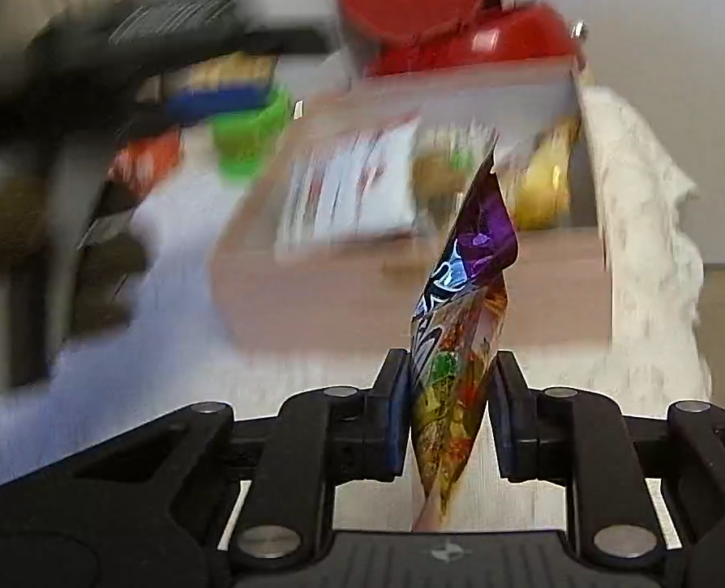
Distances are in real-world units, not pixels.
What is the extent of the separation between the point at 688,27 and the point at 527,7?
0.312 metres

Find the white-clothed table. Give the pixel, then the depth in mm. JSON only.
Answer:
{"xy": [641, 194], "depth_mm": 349}

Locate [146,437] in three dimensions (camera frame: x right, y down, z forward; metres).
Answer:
(-0.033, 0.022, 0.086)

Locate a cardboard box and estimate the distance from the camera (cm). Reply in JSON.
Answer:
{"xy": [325, 303], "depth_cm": 30.2}

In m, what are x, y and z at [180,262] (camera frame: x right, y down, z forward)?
(-0.138, -0.021, 0.443)

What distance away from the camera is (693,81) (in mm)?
758

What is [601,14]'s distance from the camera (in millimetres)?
733

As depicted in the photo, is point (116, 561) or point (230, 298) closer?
point (116, 561)

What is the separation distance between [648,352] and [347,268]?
0.490ft

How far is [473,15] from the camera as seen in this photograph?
0.725 meters

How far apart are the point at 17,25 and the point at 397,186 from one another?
23.25 inches

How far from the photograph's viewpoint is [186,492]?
72 mm

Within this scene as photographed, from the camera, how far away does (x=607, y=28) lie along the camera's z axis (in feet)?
2.443

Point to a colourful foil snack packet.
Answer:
[459, 322]

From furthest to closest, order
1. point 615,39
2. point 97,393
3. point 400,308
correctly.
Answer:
point 615,39
point 97,393
point 400,308

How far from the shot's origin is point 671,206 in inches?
15.16

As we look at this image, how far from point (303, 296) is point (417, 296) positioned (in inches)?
2.29

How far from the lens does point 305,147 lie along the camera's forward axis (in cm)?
41.6

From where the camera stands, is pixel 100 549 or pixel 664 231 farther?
pixel 664 231

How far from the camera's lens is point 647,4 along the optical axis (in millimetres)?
707
